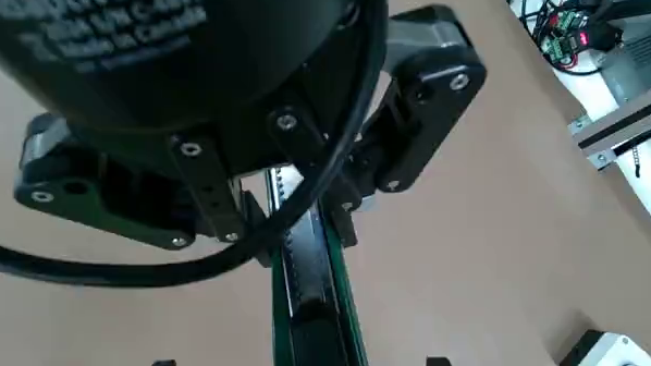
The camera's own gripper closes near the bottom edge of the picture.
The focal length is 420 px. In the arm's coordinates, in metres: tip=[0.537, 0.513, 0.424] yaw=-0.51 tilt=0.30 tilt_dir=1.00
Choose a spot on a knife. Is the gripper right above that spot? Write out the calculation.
Knife: pixel (318, 364)
Going straight down, the gripper lands at: (305, 360)
Gap right in the image ~ 0.005 m
Gap up in the image ~ 0.002 m
Image right, in the arm's axes = (cos(yaw), sin(yaw)) = (cos(-0.51), sin(-0.51)) = (0.873, -0.488)
Image up, in the arm's axes = (-sin(yaw), cos(yaw)) = (0.488, 0.873)
Move = gap right * image right + gap up * image up = 0.005 * (0.873, -0.488) + 0.002 * (0.488, 0.873) = (0.005, -0.001) m
New position = tip + move = (0.537, 0.513) + (0.005, -0.001) = (0.542, 0.512) m
Length of the move = sqrt(0.005**2 + (-0.001)**2) = 0.005 m
Lined up (within 0.02 m)? 0.005 < 0.02, so yes
